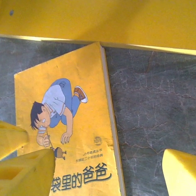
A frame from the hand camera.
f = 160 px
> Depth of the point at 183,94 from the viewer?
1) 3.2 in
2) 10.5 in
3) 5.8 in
3
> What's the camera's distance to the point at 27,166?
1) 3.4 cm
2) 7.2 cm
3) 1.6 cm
2
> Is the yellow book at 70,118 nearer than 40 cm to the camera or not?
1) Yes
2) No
1
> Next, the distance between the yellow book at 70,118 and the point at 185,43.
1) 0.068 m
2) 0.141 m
2
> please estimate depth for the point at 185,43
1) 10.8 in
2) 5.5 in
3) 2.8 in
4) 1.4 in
2
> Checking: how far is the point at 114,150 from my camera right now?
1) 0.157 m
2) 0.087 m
1
